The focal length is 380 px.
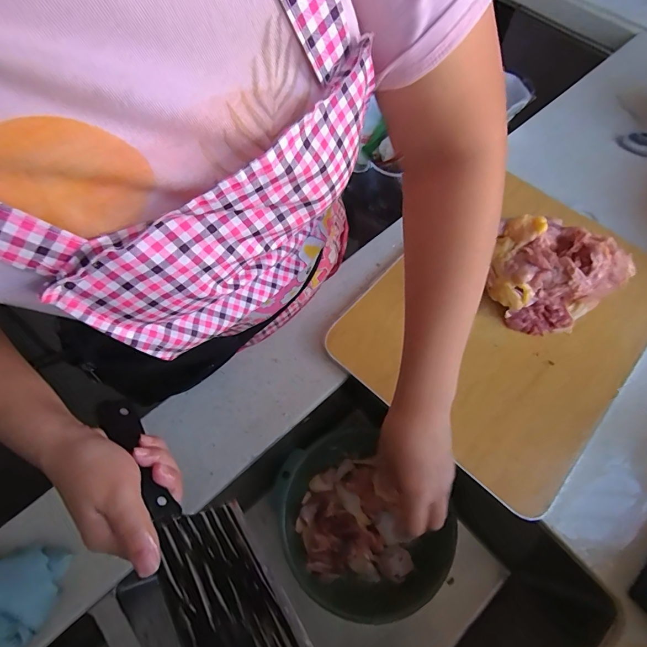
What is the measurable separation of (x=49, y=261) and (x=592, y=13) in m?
1.130

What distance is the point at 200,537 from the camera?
283mm

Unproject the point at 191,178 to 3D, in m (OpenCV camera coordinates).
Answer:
(-0.064, -0.071, 0.186)

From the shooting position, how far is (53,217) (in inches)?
6.79

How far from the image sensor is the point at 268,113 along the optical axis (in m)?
0.187

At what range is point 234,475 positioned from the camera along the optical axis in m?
0.415

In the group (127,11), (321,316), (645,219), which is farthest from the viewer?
(645,219)

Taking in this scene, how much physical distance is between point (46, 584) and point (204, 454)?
0.172 m

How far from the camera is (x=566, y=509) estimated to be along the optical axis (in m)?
0.397

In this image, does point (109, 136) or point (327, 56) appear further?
point (327, 56)

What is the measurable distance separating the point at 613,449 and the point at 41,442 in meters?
0.544

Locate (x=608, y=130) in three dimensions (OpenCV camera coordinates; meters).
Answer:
(0.474, -0.322, 0.636)

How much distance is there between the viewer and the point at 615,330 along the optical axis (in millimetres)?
464

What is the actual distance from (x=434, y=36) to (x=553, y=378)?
0.390 m

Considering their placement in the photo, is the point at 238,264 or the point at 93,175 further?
the point at 238,264

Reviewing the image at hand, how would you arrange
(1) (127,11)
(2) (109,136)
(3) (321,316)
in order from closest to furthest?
(1) (127,11) < (2) (109,136) < (3) (321,316)

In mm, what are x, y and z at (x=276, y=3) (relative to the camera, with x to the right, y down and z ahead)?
(-20, -136, 162)

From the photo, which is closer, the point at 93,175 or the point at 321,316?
the point at 93,175

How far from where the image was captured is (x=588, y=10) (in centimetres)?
81.1

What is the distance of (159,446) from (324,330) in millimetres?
240

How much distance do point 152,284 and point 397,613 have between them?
21.19 inches

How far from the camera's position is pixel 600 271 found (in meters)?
0.424

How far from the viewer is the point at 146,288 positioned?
0.207 metres
